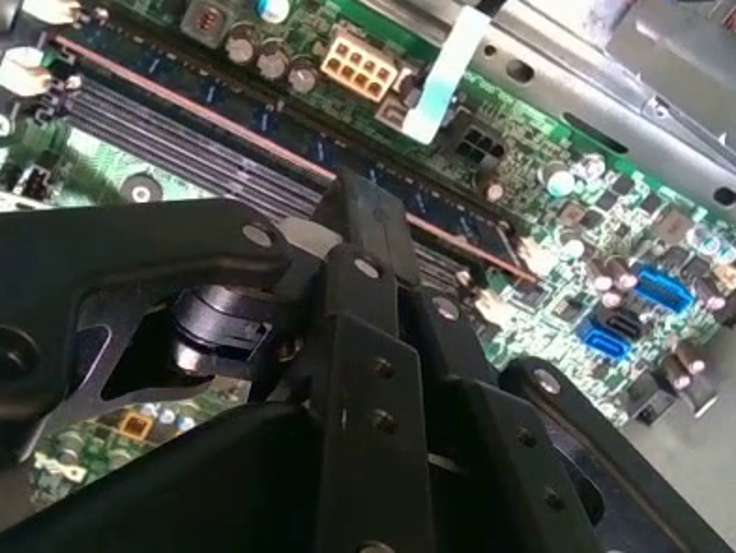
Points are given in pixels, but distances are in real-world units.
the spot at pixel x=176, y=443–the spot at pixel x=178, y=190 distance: 15.0 cm.
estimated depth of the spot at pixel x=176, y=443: 7.8 cm.
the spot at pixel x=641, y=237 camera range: 24.0 cm.
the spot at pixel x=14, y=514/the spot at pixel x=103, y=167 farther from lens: The spot at pixel x=103, y=167.
